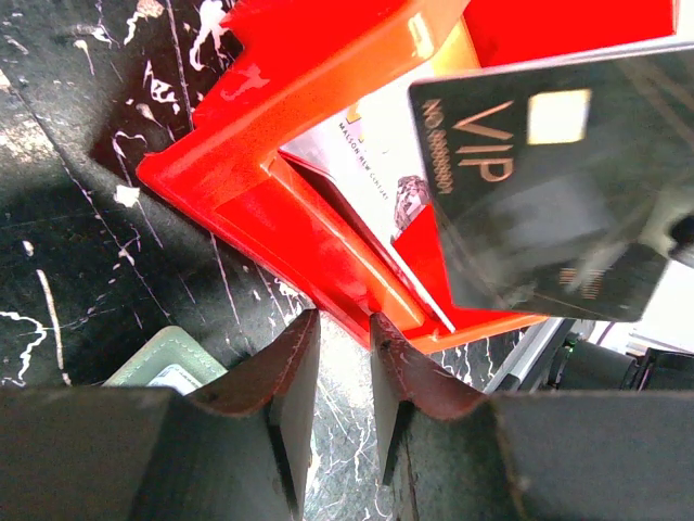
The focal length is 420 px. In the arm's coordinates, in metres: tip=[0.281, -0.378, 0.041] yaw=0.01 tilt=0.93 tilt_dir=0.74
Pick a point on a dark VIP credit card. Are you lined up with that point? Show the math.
Dark VIP credit card: at (542, 174)
Going straight down, the gripper lands at: (343, 319)
Error right in the image: about -0.002 m
Error up in the image: about 0.055 m
Image right, in the arm's axes = (cos(yaw), sin(yaw)) = (cos(0.01), sin(0.01)) = (1.000, 0.010)
Image up, in the arm's axes = (-sin(yaw), cos(yaw)) = (-0.010, 1.000)
Move = error right * image right + error up * image up = -0.002 * (1.000, 0.010) + 0.055 * (-0.010, 1.000) = (-0.003, 0.055) m
New position = tip + move = (0.281, -0.378) + (-0.003, 0.055) = (0.278, -0.323) m
Distance to move = sqrt((-0.003)^2 + 0.055^2) = 0.055 m
Lined up (within 0.02 m)? 0.055 >= 0.02, so no
